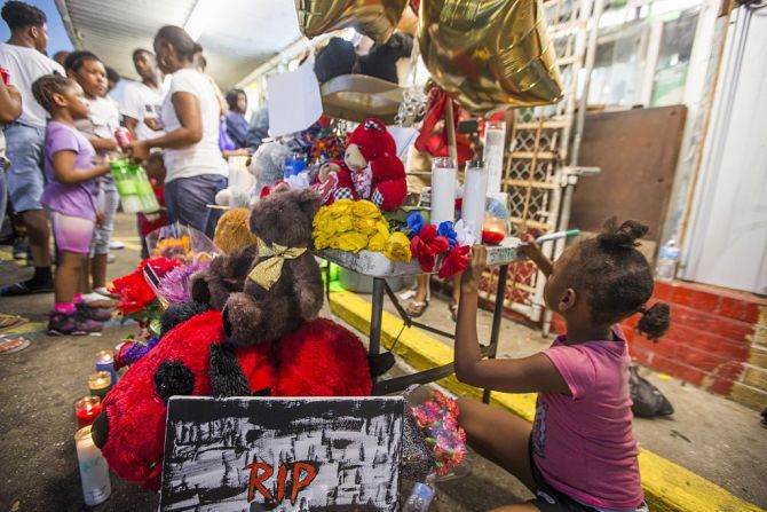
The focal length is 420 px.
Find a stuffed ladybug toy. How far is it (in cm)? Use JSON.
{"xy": [237, 348], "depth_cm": 93.8}
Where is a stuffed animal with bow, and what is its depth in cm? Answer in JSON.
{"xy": [366, 170], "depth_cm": 110.1}
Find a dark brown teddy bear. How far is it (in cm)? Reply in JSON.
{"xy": [279, 265], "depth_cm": 94.0}
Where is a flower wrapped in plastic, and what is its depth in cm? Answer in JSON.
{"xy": [439, 427], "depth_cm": 115.9}
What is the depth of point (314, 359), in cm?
96.7
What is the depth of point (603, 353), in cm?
99.7
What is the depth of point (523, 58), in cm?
108.2
